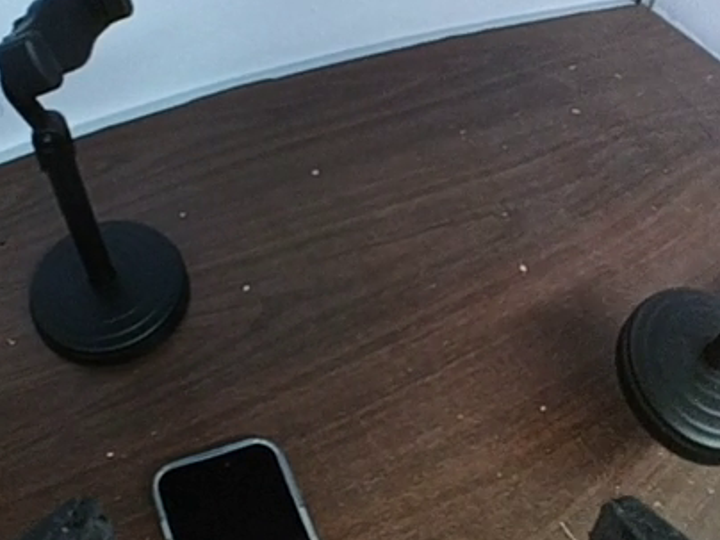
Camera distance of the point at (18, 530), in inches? Approx. 11.1in.
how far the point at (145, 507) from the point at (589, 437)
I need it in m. Approx. 0.270m.
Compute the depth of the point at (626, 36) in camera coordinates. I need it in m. Approx. 0.685m.
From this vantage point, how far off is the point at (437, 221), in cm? Approx. 45.5cm.
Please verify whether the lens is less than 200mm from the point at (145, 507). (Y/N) N.
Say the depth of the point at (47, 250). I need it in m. Approx. 0.403m.
